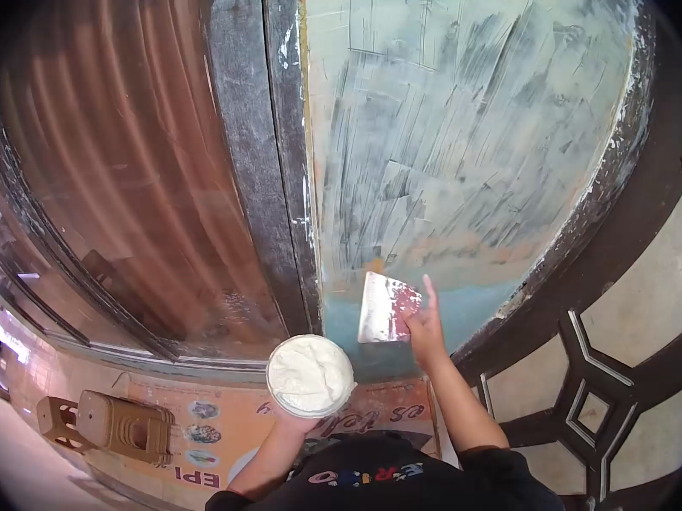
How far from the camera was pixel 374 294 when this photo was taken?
455 mm

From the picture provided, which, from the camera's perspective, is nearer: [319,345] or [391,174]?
[391,174]

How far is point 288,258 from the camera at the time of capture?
1.626 ft

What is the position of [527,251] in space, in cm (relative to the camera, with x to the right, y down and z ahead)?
(45.1, -1.2, 51.6)

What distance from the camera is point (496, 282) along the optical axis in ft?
2.048

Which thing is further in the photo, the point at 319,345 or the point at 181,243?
the point at 181,243

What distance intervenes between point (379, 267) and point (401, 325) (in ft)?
0.419

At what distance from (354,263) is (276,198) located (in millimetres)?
200

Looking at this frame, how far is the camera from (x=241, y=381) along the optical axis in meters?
1.169

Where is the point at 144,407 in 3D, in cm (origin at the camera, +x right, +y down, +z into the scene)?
(-109.0, 84.7, 96.3)

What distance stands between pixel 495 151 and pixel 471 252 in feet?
0.773

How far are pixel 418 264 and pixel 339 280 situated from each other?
0.167 m

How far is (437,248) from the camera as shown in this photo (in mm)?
486

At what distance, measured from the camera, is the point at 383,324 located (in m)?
0.433

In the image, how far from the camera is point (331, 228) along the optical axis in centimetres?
43.0

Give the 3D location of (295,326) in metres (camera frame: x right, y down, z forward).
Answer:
(-0.130, 0.204, 0.728)

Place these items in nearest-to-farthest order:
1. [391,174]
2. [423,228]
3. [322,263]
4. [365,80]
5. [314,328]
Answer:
[365,80] < [391,174] < [423,228] < [322,263] < [314,328]

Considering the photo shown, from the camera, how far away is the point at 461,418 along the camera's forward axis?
13.58 inches

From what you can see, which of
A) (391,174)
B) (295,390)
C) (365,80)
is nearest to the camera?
(365,80)

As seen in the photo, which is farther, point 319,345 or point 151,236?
point 151,236

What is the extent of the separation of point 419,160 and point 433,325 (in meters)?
0.264

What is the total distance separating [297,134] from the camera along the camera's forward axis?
30.2 cm

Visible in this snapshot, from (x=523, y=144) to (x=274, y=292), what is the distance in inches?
22.54
